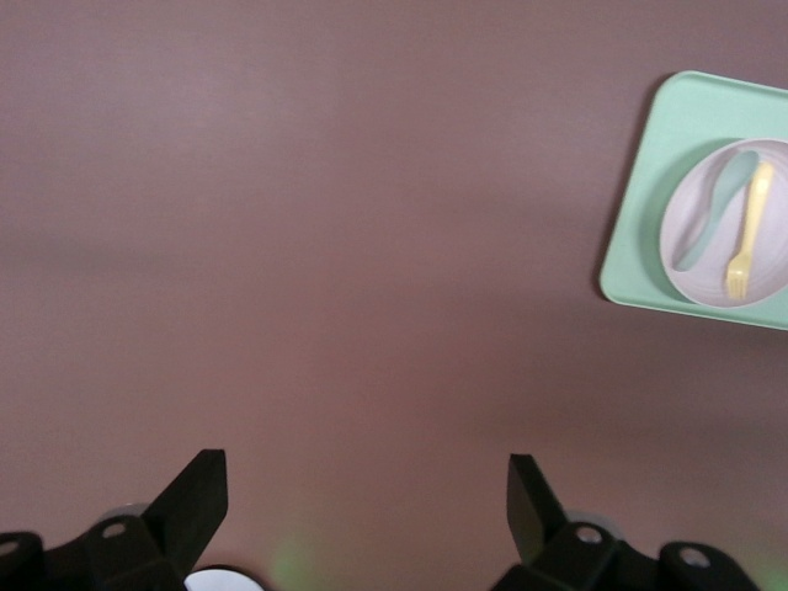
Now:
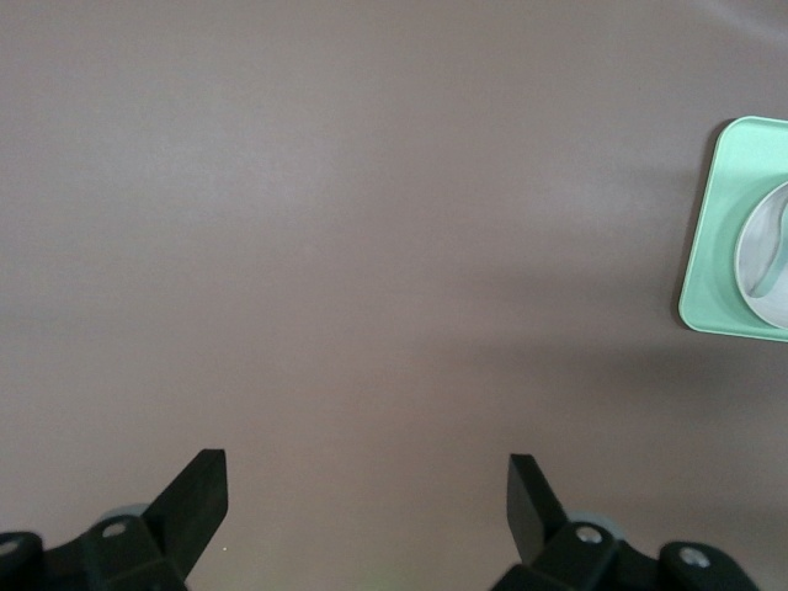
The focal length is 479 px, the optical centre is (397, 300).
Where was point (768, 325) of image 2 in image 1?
[688, 301]
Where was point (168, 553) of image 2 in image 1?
on the gripper
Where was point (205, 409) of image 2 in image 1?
[95, 365]
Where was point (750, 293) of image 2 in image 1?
[673, 266]
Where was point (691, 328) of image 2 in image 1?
[611, 300]
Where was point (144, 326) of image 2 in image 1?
[20, 276]
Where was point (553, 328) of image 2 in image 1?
[466, 293]
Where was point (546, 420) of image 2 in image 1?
[455, 387]
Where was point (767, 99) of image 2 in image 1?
[714, 50]
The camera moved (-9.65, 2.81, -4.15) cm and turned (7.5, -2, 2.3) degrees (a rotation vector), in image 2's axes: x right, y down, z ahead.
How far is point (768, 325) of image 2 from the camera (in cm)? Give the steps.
Match in image 1: (688, 301)
Lens distortion: small
With the camera's turn undone = (688, 301) rotated by (-7.5, 2, -2.3) degrees = (715, 352)
Parallax in x = 715 − 768 = -53 px
Pixels from centre = 715 − 397 = 318 px
Depth = (focal length × move right − pixels from centre × move ahead) / parallax = (479 × (-9.65) − 318 × (-4.15)) / (-53) = (-4622.35 − (-1319.7)) / (-53) = -3302.65 / (-53) = 62.3 cm
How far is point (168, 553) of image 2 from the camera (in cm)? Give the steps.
Match in image 1: it moves with the camera, so can't triangulate
Depth ≈ 11.6 cm
